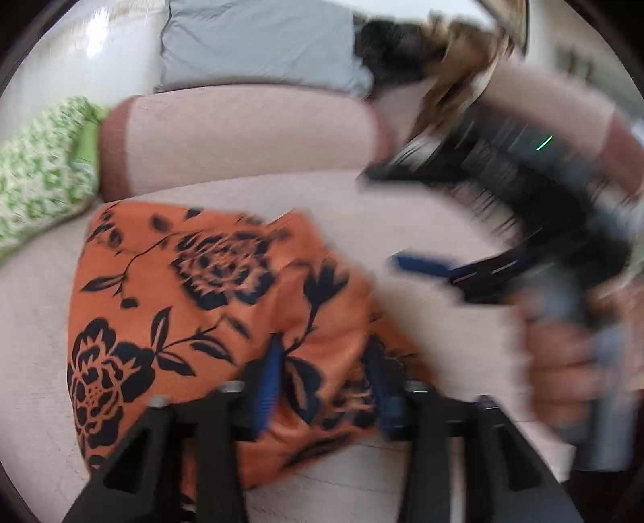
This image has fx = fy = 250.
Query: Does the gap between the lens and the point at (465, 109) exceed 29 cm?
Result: yes
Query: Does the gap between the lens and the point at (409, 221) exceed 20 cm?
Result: yes
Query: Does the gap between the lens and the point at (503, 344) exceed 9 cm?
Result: yes
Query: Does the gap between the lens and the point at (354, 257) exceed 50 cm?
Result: no
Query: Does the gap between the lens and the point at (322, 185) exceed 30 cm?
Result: yes
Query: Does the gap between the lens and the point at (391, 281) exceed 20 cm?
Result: yes
